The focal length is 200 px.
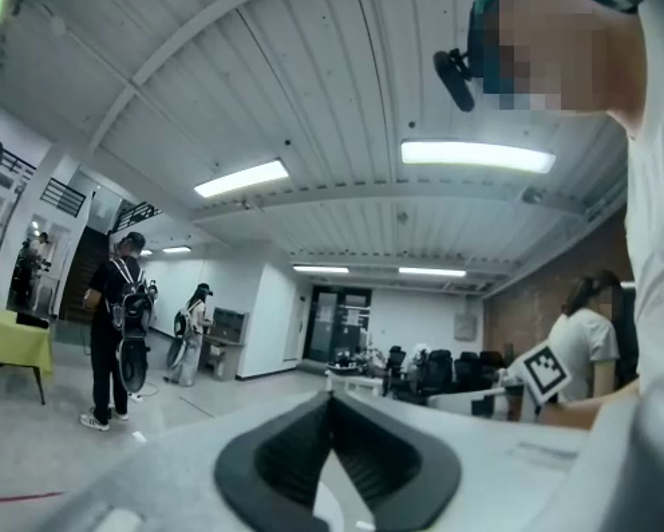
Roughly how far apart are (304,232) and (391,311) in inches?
119.41

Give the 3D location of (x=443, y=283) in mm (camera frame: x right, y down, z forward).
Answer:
(2872, 391, 4842)

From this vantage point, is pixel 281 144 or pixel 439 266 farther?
pixel 439 266

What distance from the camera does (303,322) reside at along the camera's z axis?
5.443 meters

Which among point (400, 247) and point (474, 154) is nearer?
point (474, 154)

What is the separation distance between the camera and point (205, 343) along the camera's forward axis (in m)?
3.565

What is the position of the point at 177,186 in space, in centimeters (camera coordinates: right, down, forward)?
(-250.4, -138.2, 277.1)

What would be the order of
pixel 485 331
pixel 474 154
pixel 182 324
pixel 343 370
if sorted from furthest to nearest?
1. pixel 485 331
2. pixel 182 324
3. pixel 343 370
4. pixel 474 154

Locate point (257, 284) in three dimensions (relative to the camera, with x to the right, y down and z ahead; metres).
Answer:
(-1.568, 0.375, 4.086)

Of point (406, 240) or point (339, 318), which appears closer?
point (406, 240)

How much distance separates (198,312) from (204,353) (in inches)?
58.96

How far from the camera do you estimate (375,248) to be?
13.761ft

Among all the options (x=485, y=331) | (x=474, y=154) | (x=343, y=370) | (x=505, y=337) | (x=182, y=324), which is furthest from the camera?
(x=485, y=331)

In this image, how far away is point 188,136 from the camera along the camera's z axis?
1.900 meters

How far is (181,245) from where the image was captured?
4.649 metres

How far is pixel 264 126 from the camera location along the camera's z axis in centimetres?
186.8

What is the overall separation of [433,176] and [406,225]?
3.724 feet

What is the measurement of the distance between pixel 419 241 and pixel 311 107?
9.418 ft

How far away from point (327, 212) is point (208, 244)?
3.670 m

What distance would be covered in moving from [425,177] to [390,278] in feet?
9.634

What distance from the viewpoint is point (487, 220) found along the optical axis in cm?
268.4

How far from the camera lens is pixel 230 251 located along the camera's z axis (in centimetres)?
464.0

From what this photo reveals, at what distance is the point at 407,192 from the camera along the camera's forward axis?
2.313 meters
